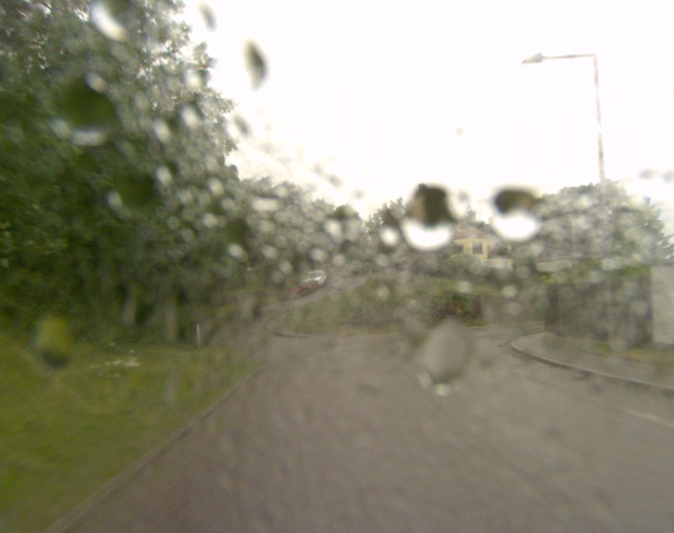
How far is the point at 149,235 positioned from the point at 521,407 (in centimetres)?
1288

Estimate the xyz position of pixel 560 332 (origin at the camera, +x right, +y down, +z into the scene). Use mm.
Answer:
(8562, 2597, 20508)

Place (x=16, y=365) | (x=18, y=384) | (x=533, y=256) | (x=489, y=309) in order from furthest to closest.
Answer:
(x=533, y=256) → (x=489, y=309) → (x=16, y=365) → (x=18, y=384)

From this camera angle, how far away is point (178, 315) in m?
20.3

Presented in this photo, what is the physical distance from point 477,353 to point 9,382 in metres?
16.2

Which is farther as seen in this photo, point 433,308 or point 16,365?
point 433,308

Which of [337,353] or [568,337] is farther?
[337,353]

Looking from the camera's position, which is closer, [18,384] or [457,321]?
[18,384]

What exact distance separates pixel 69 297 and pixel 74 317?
2.19 ft

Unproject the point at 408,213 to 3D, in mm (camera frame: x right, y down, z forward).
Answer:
(7144, -5196, 55530)

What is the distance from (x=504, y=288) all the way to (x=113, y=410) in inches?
2177

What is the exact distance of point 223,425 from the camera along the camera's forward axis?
8.08 meters

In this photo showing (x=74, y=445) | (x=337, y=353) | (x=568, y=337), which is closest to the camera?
(x=74, y=445)

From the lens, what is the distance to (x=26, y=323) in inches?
518

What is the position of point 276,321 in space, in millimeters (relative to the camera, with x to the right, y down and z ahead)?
(-4873, 4454, 41787)

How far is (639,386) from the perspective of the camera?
980cm

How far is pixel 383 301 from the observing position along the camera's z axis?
44.3m

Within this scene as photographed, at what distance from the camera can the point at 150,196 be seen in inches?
723

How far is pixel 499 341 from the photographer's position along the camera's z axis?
27.0 meters

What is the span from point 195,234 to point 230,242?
5118mm

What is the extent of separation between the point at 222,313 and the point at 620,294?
36.8 m

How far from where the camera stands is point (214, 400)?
980 centimetres

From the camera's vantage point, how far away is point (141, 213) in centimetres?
1603
